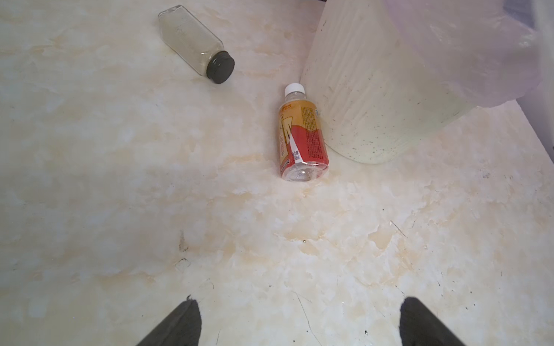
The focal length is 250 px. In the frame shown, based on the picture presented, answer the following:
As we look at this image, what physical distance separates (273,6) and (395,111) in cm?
34.1

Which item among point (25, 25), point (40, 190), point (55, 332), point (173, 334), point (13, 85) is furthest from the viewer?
point (25, 25)

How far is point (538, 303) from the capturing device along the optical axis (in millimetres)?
362

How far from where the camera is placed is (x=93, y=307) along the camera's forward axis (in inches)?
9.49

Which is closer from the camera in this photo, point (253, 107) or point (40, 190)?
point (40, 190)

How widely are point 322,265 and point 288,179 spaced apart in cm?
11.1

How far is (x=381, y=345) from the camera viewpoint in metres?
0.28

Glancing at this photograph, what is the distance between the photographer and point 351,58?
0.27 m

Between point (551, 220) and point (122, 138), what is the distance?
74.7 cm

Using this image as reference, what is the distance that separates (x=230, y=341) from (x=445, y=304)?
0.944 ft

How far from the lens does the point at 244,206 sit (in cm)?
31.1

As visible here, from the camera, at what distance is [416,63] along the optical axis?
214mm

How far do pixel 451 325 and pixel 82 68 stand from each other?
571 mm

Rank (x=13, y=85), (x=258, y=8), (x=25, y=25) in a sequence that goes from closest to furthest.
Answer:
(x=13, y=85)
(x=25, y=25)
(x=258, y=8)

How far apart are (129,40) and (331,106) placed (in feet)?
0.96

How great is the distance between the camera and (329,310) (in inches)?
11.28

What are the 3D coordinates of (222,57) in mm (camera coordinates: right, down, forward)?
(-73, -148, 348)

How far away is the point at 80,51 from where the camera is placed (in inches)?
13.40

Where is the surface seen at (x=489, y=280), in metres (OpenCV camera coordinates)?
(0.329, 0.156, 0.356)

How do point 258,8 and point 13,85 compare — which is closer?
point 13,85

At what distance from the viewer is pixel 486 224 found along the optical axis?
39.8cm

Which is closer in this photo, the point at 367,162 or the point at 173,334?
the point at 173,334

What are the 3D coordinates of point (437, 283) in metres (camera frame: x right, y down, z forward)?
(0.227, 0.147, 0.332)
